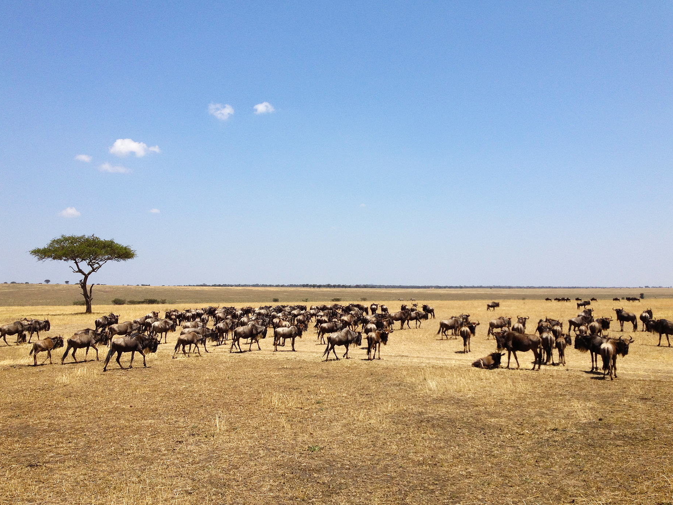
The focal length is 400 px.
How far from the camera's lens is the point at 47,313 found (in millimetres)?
49266

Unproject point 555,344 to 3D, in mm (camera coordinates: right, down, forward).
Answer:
(11099, 4663, 20516)

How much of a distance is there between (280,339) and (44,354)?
43.8ft

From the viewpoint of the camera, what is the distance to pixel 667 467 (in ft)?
25.7

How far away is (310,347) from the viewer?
25.5 metres

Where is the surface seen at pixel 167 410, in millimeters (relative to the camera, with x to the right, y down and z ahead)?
(-5030, 4716, 12047)

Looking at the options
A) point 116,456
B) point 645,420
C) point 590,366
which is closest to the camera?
point 116,456

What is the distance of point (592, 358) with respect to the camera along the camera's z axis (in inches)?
674

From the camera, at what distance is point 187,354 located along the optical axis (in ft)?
74.4

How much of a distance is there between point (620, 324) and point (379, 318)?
20607 millimetres

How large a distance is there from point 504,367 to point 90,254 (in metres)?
55.9

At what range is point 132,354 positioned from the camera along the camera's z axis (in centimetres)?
1971

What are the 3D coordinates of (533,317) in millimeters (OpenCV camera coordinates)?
(20690, 6846, 42657)

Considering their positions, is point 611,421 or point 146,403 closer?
point 611,421

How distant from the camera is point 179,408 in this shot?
12.2 metres

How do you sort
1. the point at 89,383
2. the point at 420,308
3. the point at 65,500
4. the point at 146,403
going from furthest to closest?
the point at 420,308 > the point at 89,383 > the point at 146,403 > the point at 65,500

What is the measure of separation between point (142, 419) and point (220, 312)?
27.6 meters

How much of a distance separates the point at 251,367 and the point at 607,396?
14.0 m

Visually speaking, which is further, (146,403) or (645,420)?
(146,403)

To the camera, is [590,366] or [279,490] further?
[590,366]

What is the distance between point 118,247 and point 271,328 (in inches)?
1363

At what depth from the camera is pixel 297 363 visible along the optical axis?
1974 cm

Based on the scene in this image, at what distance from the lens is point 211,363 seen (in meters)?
19.9
